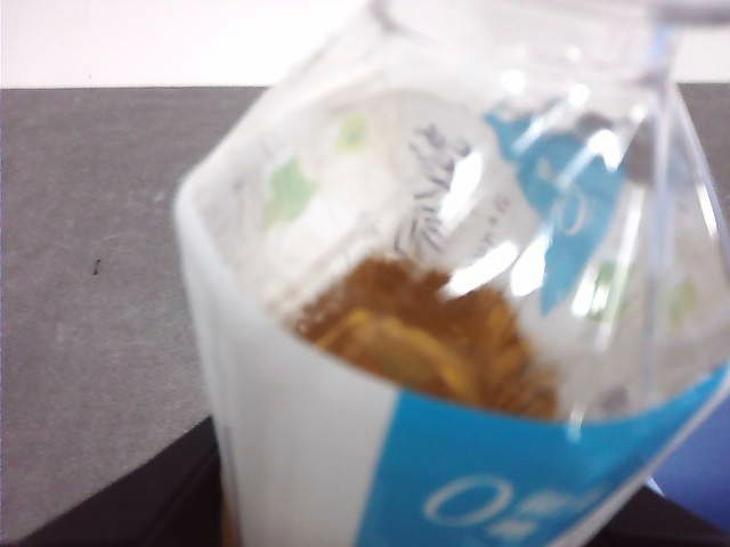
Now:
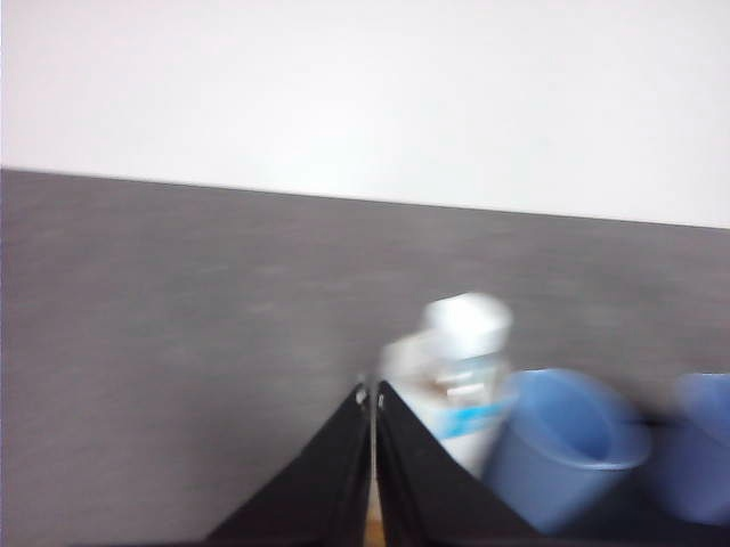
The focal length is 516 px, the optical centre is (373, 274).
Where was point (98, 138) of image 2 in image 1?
[30, 39]
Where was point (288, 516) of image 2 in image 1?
on the gripper
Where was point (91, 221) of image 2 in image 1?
[21, 149]
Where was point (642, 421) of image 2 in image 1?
out of view
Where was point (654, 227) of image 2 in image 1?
out of view
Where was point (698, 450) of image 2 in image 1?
out of view
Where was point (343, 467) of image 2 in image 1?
on the gripper
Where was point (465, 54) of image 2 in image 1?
out of view
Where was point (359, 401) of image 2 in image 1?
on the gripper
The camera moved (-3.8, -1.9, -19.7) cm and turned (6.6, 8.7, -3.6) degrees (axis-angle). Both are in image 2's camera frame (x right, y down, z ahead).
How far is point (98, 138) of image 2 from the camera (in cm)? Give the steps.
In image 1: (30, 39)
Lens distortion: small
Without the rotation = (30, 39) rotated by (-6.6, -8.7, 3.6) degrees = (-59, 60)
Disparity in x = -59 - 98 = -157 px
Pixels from centre = -59 - 373 = -432 px
Depth = (focal length × move right - pixels from centre × move ahead) / disparity = (516 × (-3.8) - (-432) × (-19.7)) / (-157) = (-1960.8 - 8510.4) / (-157) = -10471.2 / (-157) = 66.7 cm
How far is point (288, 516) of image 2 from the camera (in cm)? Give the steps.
In image 1: it moves with the camera, so can't triangulate
Estimated depth ≈ 7.2 cm
